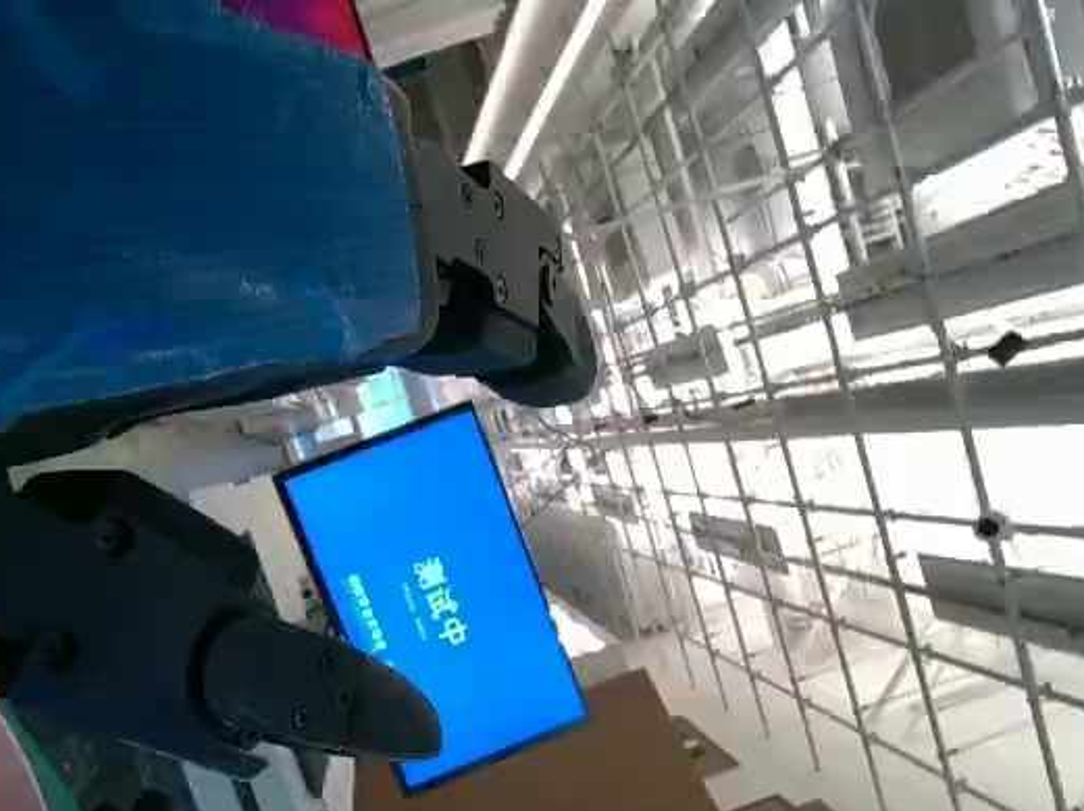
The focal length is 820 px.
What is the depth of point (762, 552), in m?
4.646
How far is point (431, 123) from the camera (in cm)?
533.0
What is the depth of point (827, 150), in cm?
318.0
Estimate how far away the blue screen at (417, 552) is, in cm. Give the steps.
Actual span ≈ 59.5 cm
Opposite edges: (371, 440), (501, 755)
Span in pixels = sqrt((501 - 371)^2 + (755 - 440)^2) = 341 px
Depth = focal length * actual span / span in pixels = 820 * 59.5 / 341 = 143.1 cm
